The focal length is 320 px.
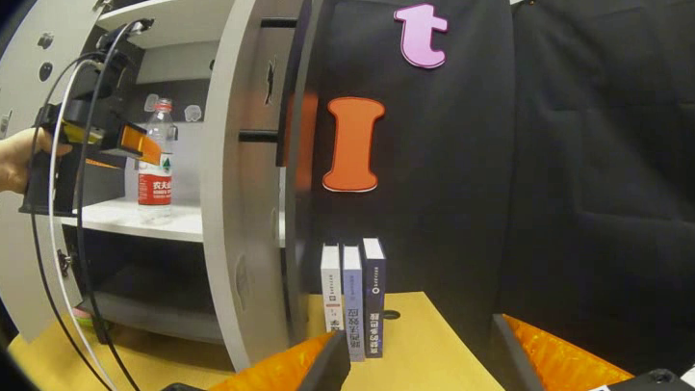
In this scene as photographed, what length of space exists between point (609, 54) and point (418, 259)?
3.233ft

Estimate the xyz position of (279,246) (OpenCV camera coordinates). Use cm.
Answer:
(-10.2, 8.3, 44.0)

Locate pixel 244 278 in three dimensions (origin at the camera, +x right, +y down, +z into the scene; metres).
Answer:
(-0.088, 0.076, 0.237)

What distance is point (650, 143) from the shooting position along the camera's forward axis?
50.8 cm

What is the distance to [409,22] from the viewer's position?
0.862 metres

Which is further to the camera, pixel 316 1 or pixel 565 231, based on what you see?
pixel 565 231

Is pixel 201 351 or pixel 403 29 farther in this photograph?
pixel 403 29

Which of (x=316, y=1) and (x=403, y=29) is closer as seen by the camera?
(x=316, y=1)

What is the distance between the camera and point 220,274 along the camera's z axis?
0.195 meters

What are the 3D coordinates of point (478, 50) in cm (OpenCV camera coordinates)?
(43.2, -58.3, 89.0)

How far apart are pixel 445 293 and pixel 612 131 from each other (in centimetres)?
80.9

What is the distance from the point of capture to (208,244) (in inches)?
7.53

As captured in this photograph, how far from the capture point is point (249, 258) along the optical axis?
26.3 centimetres

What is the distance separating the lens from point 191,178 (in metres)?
0.729

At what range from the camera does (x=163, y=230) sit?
0.419m

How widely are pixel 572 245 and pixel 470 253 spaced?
13.56 inches

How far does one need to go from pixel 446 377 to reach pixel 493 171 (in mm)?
731

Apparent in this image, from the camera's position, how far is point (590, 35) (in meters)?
0.630

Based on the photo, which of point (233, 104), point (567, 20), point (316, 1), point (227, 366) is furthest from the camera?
point (567, 20)

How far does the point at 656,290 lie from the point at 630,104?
2.017ft

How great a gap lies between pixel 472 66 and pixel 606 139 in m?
0.521

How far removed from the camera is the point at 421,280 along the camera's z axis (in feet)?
3.091

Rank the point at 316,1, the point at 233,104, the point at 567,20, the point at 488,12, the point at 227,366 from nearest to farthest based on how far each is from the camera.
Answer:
the point at 233,104 → the point at 316,1 → the point at 227,366 → the point at 567,20 → the point at 488,12
